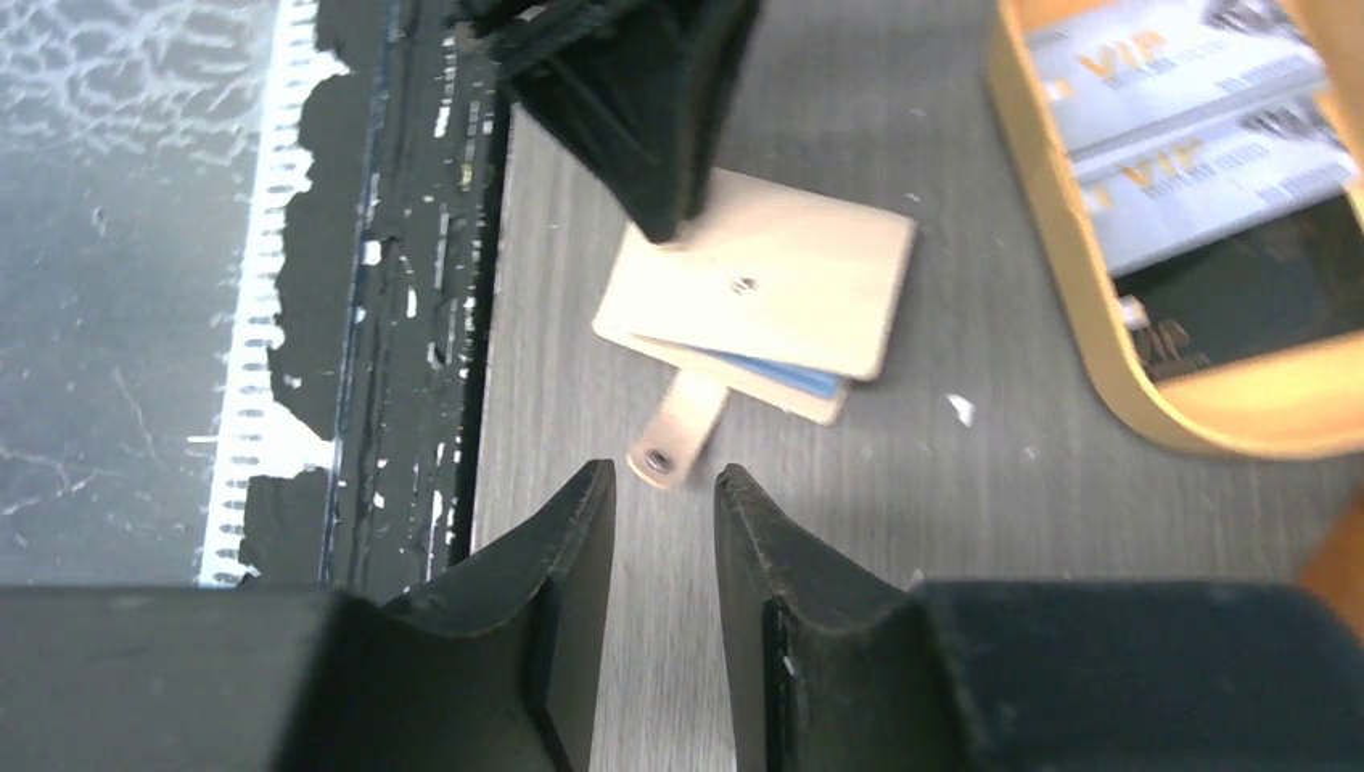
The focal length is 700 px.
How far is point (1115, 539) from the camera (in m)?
0.233
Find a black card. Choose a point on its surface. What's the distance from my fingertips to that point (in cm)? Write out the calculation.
Where the fingertips would meet: pixel (659, 479), depth ~ 14.9 cm
Black card: pixel (1252, 296), depth ~ 22.8 cm
Ahead = object depth - fingertip depth = 22.8 - 14.9 = 7.9 cm
Right of the fingertips ~ 19.5 cm
Down from the fingertips ~ -5.0 cm
Distance = sqrt(ahead**2 + right**2 + down**2) = sqrt(7.9**2 + 19.5**2 + (-5.0)**2) = 21.6 cm
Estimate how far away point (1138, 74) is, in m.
0.241
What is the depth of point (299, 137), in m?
0.336
